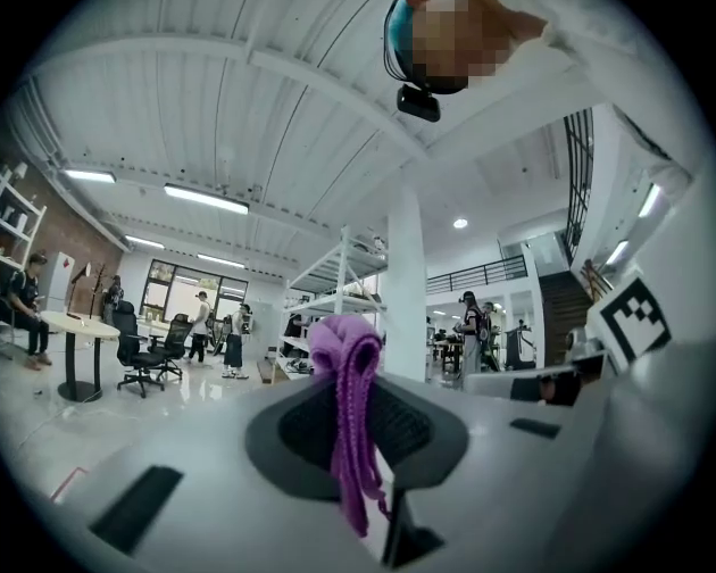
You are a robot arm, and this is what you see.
From the lens, the surface at (365, 184) is about 6.3 feet away.
Of the surface at (324, 135) and the surface at (373, 197), the one in front from the camera's view is the surface at (324, 135).
Between the surface at (330, 271) and the surface at (206, 248), the one that lies farther from the camera is the surface at (206, 248).
From where the picture was taken, the surface at (247, 371) is about 10.9 feet away.
The range from the camera to the surface at (217, 258) is 11.1 feet.
